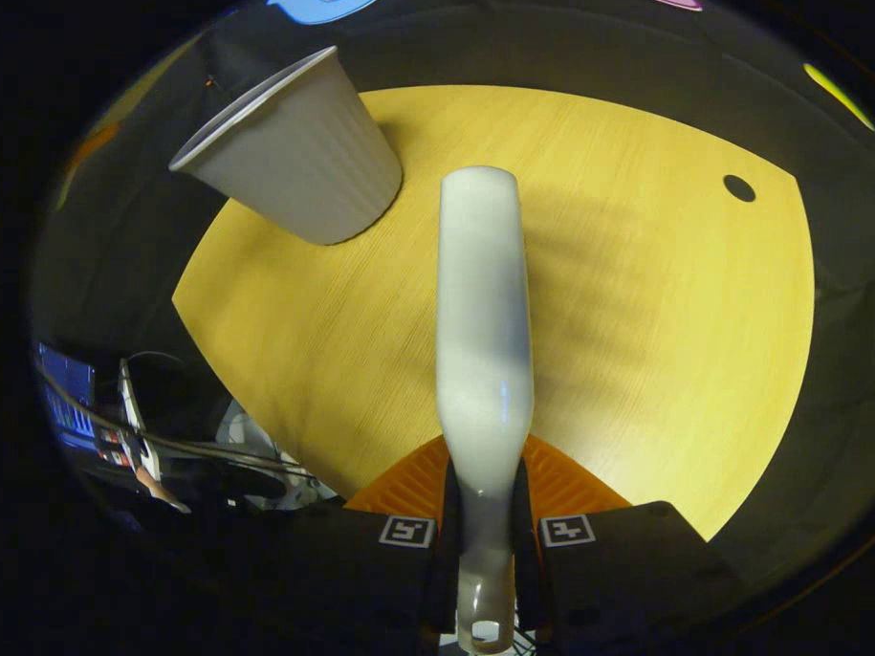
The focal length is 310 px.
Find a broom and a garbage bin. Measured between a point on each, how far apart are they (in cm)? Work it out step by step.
Broom: pixel (485, 331), depth ≈ 9.2 cm
Garbage bin: pixel (295, 160), depth ≈ 15.1 cm
Gap across the image ≈ 17.7 cm
Depth gap = 15.1 − 9.2 = 5.9 cm
Total distance = √(gap across the image² + depth gap²) = √(17.7² + 5.9²) = 18.7 cm
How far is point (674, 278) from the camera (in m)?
0.20
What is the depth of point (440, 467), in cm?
10.5
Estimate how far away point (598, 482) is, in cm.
9.0
